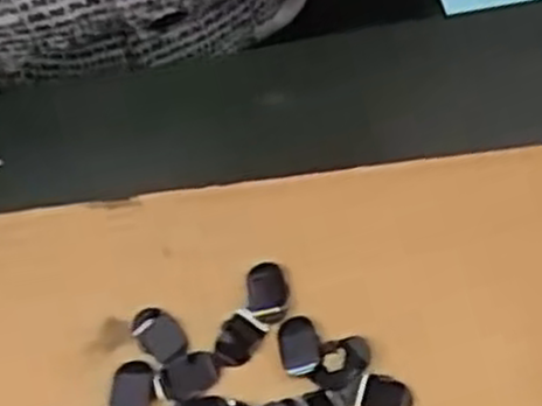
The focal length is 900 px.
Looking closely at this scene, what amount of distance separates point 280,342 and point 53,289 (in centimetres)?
7.7

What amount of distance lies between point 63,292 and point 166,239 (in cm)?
3.7

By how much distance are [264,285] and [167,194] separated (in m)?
0.05

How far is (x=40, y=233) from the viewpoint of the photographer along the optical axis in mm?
314

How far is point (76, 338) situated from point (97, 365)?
0.01 meters

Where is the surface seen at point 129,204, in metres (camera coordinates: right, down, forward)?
(-0.046, 0.001, 0.312)

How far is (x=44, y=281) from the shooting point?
311 millimetres

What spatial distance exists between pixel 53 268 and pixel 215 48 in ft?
0.60

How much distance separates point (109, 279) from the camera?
1.010 feet

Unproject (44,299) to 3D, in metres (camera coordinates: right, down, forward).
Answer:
(-0.072, 0.032, 0.309)

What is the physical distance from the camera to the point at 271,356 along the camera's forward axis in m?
0.29

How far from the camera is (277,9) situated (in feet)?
1.55

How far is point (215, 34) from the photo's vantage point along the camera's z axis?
0.46m

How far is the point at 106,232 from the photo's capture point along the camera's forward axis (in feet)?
1.02

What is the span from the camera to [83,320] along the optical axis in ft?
1.00

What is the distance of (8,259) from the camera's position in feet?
1.03

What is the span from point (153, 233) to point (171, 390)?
52 mm

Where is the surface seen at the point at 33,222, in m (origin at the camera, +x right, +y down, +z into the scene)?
(-0.078, 0.006, 0.316)
